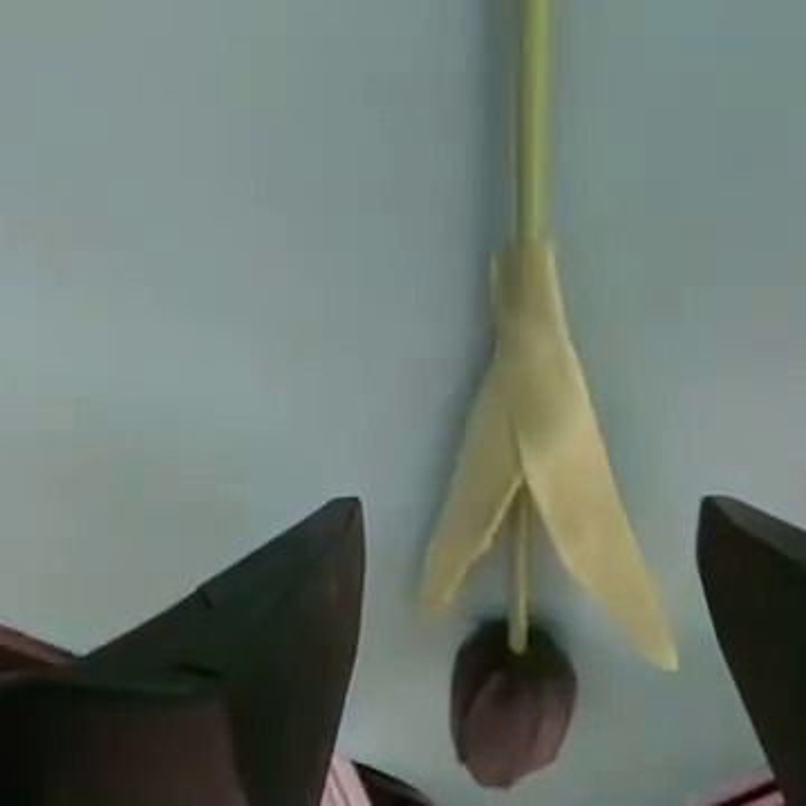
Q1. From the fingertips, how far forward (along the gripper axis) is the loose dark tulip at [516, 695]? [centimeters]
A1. Roughly 7.1 centimeters.

